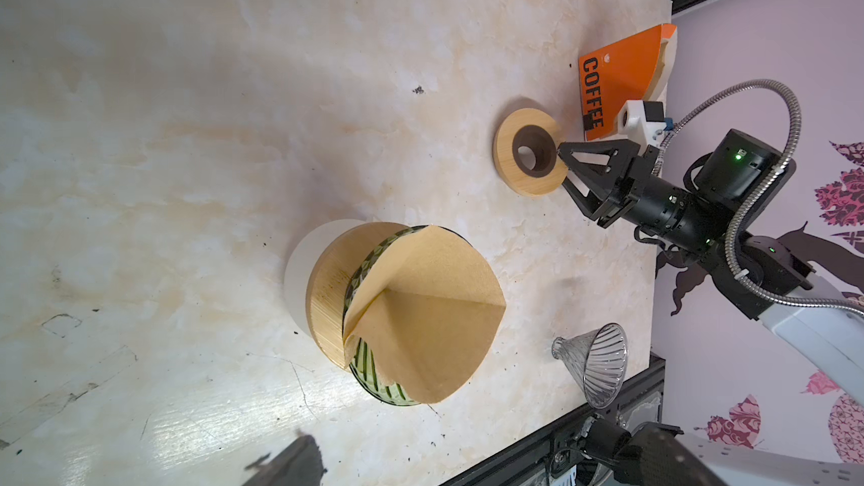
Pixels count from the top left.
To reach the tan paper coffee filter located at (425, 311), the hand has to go left.
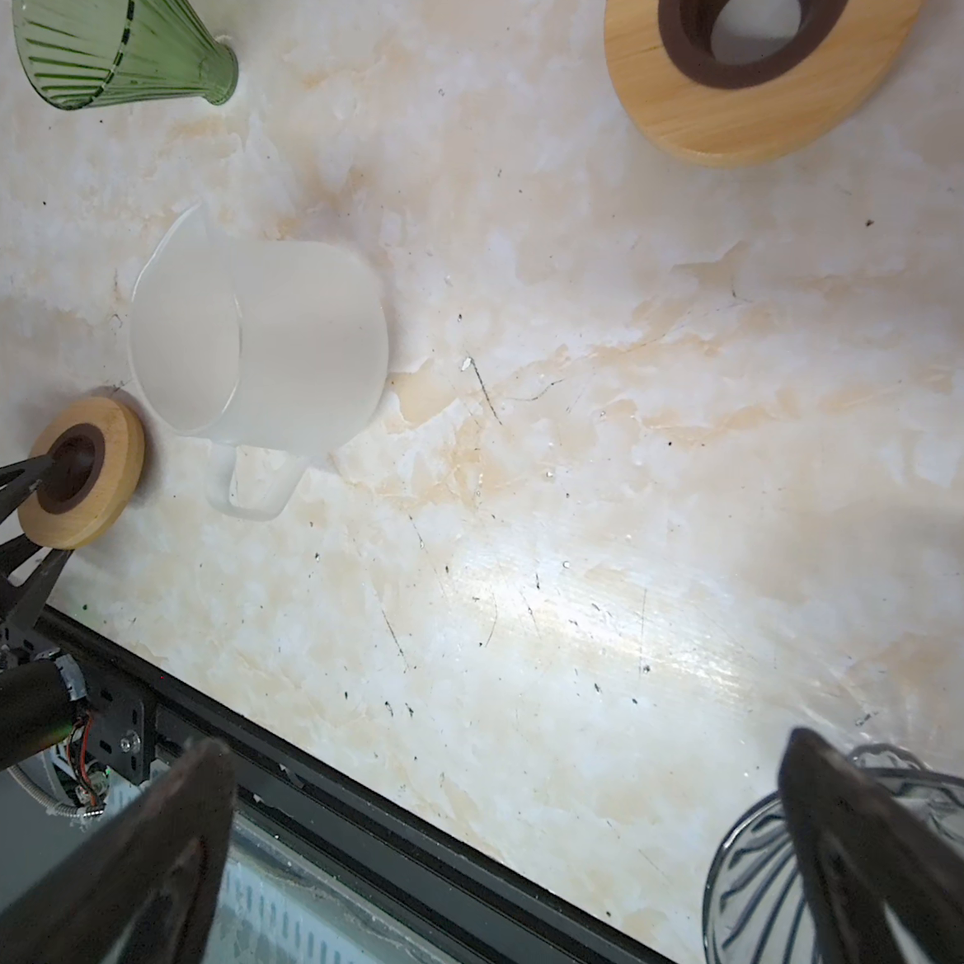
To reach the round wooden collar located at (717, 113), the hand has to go right.
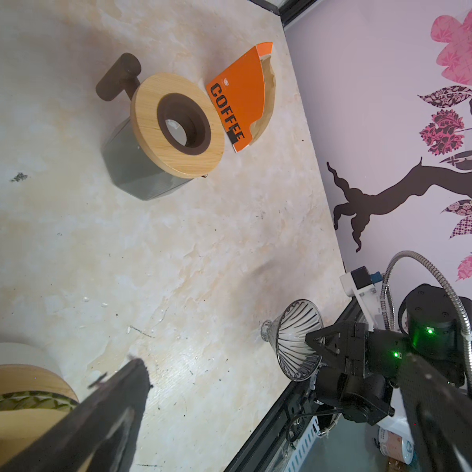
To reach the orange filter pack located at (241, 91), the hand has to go left.
